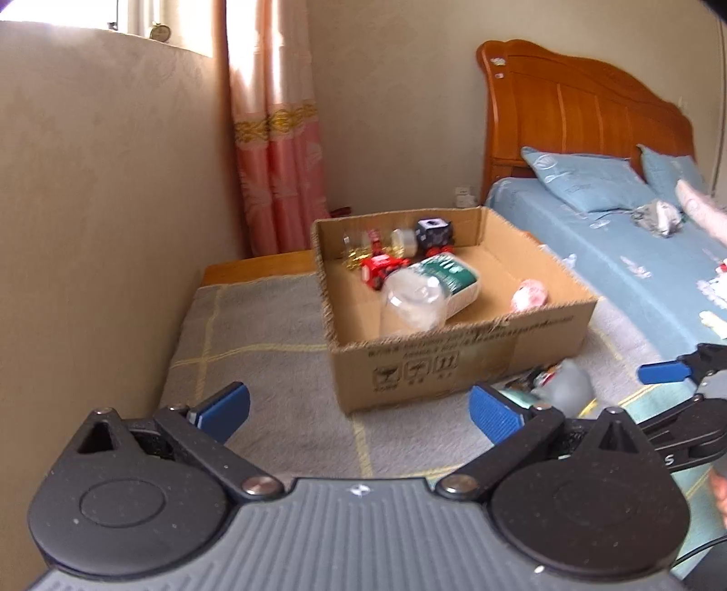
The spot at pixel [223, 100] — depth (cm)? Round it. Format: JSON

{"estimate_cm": 60}

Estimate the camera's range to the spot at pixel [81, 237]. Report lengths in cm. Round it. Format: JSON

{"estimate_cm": 20}

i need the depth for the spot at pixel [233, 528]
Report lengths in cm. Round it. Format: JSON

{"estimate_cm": 4}

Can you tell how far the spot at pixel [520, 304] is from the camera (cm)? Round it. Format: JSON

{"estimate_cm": 33}

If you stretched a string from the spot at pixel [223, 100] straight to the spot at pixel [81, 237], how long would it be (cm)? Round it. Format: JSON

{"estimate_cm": 56}

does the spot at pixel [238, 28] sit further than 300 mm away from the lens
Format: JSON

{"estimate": true}

